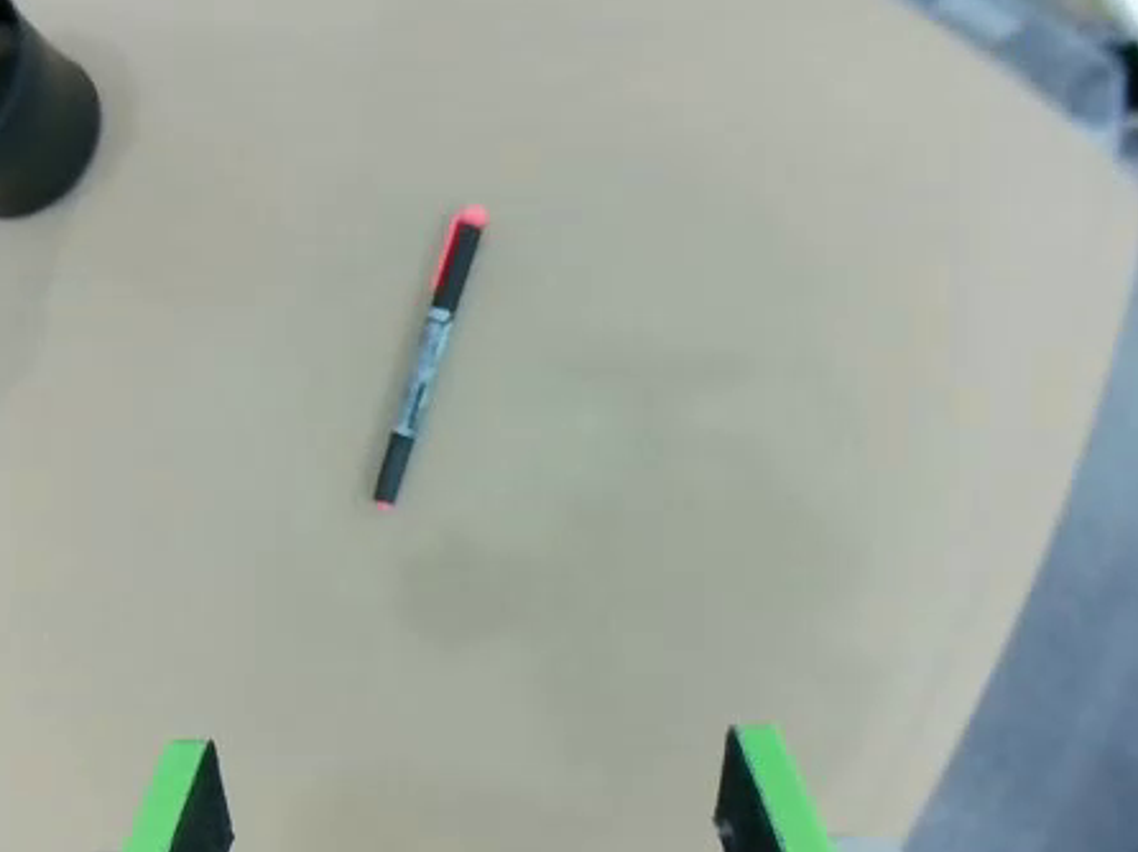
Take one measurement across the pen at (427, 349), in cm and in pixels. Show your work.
True span: about 13.3 cm
Endpoints: (378, 505), (473, 208)
Span in the image = sqrt((473 - 378)^2 + (505 - 208)^2) = 312 px
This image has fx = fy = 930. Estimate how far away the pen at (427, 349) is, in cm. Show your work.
Depth = focal length * true span / span in the image = 930 * 13.3 / 312 = 39.6 cm
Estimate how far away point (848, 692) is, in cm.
42.7
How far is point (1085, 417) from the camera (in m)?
0.421
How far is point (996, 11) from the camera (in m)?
1.171
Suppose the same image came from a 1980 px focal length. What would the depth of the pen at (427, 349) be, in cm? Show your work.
Depth = focal length * true span / span in the image = 1980 * 13.3 / 312 = 84.4 cm
